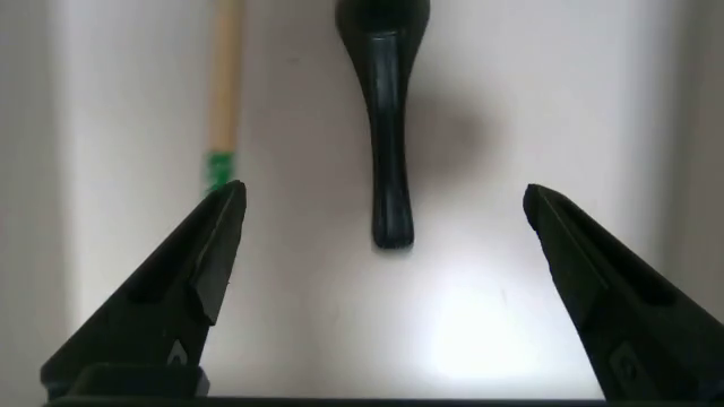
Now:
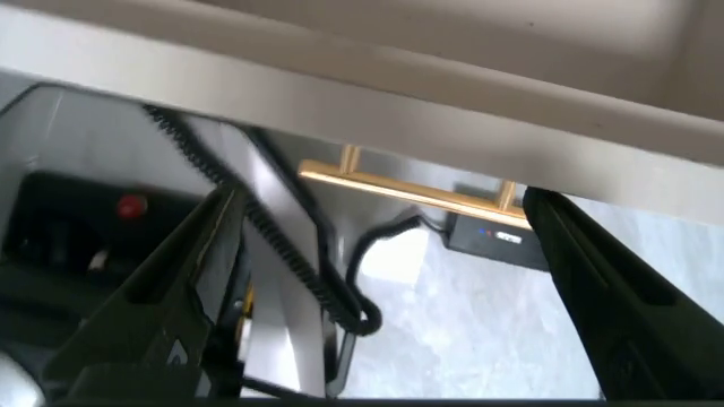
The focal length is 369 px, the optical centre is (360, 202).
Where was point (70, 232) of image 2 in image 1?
out of view
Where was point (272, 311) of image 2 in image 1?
out of view
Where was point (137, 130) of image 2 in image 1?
out of view
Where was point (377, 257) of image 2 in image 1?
out of view
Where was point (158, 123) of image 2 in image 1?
out of view
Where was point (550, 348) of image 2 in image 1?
out of view
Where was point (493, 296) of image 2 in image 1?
out of view
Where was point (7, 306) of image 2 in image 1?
out of view
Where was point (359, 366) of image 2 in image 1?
out of view
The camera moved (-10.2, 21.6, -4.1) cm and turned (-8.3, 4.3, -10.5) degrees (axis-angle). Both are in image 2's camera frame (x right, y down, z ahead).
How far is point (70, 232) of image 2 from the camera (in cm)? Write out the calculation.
In image 1: out of view, so can't triangulate
Depth by eye ≈ 45.8 cm
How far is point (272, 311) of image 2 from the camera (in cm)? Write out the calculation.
In image 1: out of view, so can't triangulate
Depth by eye ≈ 46.9 cm
